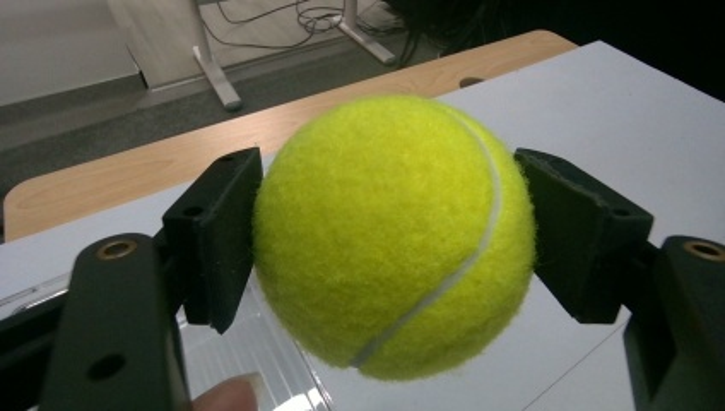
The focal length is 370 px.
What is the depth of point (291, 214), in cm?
8.5
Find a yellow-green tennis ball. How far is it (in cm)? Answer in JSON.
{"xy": [394, 218], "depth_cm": 7.7}
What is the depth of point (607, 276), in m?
0.079
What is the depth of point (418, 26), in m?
2.043
